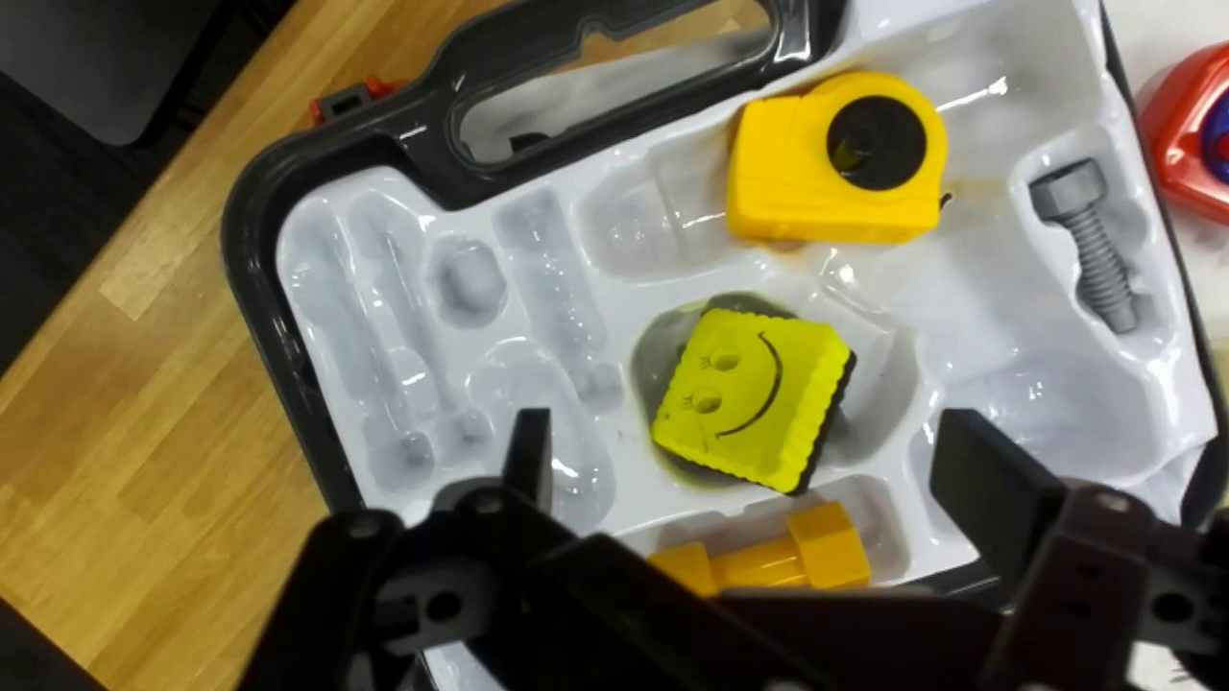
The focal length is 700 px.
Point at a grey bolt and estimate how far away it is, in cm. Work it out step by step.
Position in the image: (1069, 193)
Endpoints: (1060, 170), (1123, 332)
Size in the image = sqrt((1123 - 1060)^2 + (332 - 170)^2) = 174 px
True size ≈ 5.3 cm
Distance = focal length * true size / size in the image = 700 * 5.3 / 174 = 21.3 cm
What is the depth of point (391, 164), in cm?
22.6
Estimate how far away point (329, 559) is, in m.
0.100
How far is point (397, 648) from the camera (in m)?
0.109
